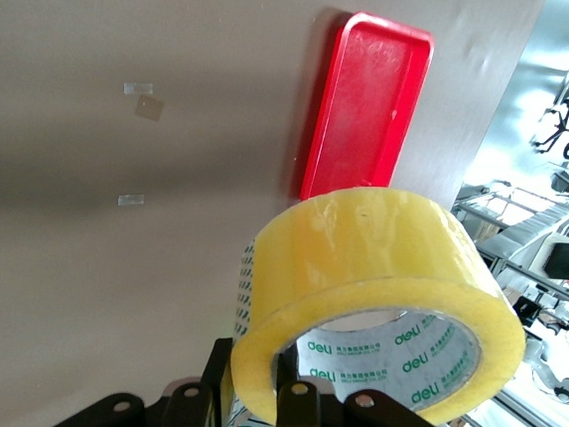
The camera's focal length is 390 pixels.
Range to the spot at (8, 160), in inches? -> Approx. 14.3 inches.
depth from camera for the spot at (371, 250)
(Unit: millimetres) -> Approx. 126 millimetres.
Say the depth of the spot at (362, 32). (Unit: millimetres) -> Approx. 606 millimetres.
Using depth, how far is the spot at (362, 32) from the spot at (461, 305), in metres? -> Approx. 0.580 metres.
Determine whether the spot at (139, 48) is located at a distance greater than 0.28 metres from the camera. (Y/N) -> Y.
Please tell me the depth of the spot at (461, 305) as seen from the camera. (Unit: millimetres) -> Approx. 125 millimetres.
